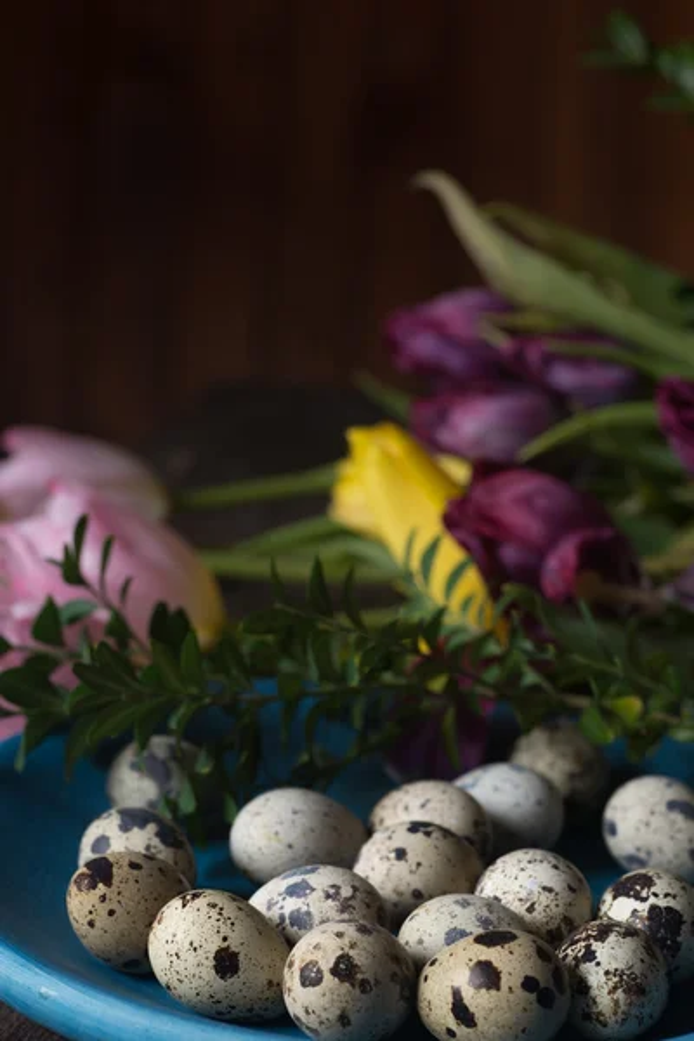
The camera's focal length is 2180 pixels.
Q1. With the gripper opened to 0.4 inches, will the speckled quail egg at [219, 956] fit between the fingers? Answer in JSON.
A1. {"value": false}

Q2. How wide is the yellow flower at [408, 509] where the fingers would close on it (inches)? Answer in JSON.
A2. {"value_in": 1.3}

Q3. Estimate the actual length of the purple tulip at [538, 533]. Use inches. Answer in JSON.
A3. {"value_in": 2.0}

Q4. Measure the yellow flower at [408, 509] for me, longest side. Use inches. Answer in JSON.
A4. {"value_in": 2.6}

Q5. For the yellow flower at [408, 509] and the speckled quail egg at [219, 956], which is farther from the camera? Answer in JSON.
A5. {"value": "yellow flower"}

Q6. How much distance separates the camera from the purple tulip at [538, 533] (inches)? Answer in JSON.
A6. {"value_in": 21.7}

